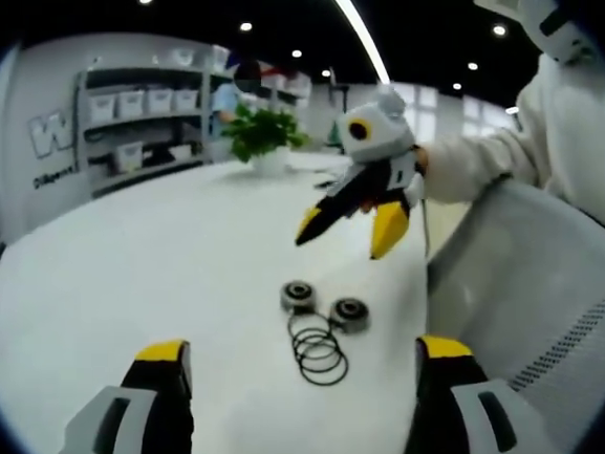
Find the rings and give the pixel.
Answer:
(318, 349)

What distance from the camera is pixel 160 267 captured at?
288 mm

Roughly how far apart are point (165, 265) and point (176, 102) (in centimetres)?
230.3

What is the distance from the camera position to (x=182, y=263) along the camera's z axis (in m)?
0.304

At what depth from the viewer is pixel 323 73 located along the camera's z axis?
407.5 centimetres

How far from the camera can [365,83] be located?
3.986 metres

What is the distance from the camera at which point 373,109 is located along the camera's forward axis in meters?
0.205

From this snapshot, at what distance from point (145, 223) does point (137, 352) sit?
0.384 m

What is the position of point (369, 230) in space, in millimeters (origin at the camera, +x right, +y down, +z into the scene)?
(137, 6, 441)

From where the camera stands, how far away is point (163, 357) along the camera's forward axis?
0.073 m

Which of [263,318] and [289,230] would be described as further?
[289,230]

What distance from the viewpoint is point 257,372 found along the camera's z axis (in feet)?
0.521

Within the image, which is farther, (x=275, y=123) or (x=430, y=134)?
(x=430, y=134)

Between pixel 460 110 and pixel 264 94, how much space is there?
3.954 m

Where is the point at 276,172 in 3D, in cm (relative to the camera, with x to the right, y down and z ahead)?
(-10.9, -22.9, 91.2)

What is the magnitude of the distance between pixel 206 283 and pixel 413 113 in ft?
16.277

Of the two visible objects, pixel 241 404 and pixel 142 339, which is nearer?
pixel 241 404

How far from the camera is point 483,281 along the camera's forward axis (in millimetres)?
209
